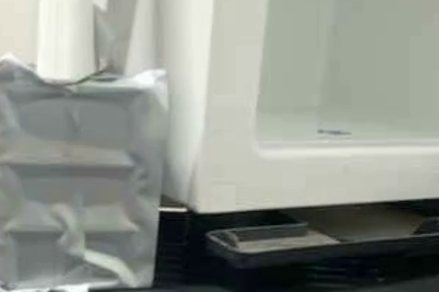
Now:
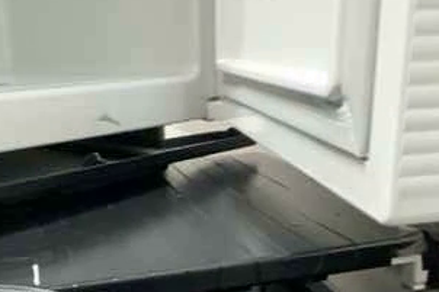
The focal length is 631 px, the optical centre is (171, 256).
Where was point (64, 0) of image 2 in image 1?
[396, 50]
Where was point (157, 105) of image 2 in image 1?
out of view
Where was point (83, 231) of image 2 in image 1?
out of view
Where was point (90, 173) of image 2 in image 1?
[438, 239]
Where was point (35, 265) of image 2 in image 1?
out of view
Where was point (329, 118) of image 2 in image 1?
out of view
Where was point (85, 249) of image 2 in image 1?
out of view
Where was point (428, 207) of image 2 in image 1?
out of view
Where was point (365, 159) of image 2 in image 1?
out of view
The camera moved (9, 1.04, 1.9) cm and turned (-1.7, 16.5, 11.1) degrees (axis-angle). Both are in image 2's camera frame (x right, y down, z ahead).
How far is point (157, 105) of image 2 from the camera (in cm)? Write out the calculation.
In image 1: out of view, so can't triangulate
Estimated depth ≈ 47.8 cm
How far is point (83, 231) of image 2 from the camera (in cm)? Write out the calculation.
In image 1: out of view, so can't triangulate
Estimated depth ≈ 35.4 cm
